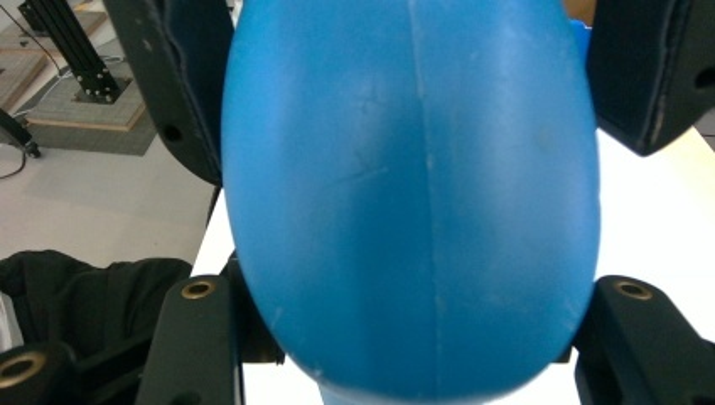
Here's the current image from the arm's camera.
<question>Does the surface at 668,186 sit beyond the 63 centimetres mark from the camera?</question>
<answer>no</answer>
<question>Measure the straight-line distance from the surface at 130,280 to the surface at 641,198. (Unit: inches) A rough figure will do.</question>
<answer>23 inches</answer>
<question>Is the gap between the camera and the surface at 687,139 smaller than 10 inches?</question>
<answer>no</answer>
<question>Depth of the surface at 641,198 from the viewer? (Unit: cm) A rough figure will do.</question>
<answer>39 centimetres</answer>
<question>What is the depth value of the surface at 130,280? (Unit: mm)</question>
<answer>429 millimetres</answer>
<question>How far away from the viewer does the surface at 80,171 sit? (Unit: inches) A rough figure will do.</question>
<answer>49 inches</answer>
